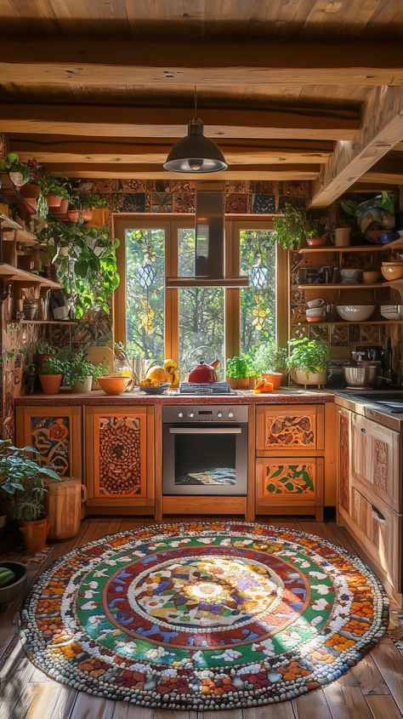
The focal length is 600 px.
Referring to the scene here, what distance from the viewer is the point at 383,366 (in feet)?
15.0

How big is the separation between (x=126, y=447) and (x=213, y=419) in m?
0.64

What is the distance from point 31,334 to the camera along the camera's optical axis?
4.49 m

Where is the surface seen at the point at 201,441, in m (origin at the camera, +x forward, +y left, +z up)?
(4.19, 0.00, -0.57)

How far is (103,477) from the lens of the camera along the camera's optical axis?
13.8 ft

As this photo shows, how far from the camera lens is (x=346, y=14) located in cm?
238

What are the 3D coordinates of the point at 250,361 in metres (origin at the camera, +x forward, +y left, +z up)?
(4.79, -0.39, -0.01)

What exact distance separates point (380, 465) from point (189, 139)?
1905 mm

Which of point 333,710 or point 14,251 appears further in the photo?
point 14,251

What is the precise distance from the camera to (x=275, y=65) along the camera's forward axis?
8.54 feet

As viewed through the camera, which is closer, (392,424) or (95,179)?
(392,424)

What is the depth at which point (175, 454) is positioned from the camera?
4188 millimetres

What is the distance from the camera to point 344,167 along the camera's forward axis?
3.64m

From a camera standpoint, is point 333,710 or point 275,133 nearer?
point 333,710

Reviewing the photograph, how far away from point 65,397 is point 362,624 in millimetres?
2373

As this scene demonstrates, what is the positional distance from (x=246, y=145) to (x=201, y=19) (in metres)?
1.48

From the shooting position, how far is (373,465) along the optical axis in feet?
10.8

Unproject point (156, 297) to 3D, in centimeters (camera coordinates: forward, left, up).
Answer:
(492, 37, 51)

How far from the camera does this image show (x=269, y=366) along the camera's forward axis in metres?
4.79

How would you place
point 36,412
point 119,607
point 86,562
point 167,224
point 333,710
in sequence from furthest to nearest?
point 167,224 → point 36,412 → point 86,562 → point 119,607 → point 333,710

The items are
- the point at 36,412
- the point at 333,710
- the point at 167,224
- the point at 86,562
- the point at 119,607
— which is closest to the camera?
the point at 333,710

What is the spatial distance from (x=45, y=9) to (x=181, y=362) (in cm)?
295

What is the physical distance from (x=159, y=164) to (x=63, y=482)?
235 cm
